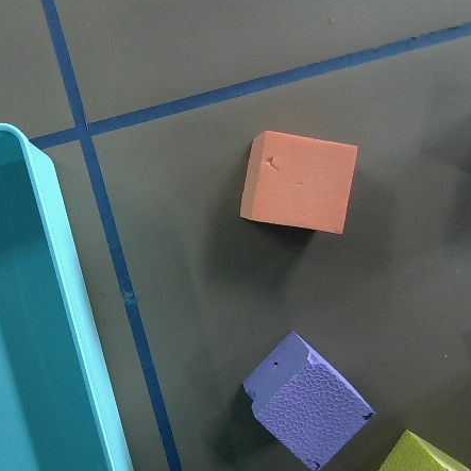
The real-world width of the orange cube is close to 71mm.
